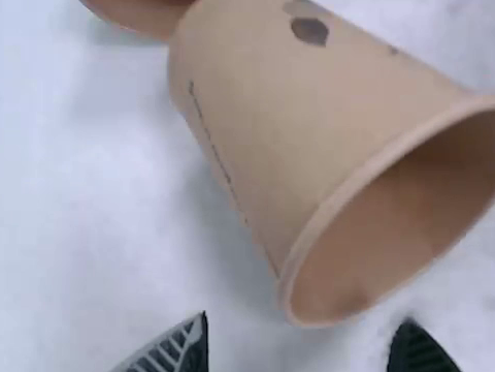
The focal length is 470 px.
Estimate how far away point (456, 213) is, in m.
0.142
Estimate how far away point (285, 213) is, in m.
0.106
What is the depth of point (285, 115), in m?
0.108
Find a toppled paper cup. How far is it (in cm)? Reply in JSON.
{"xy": [339, 172], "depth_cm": 9.5}
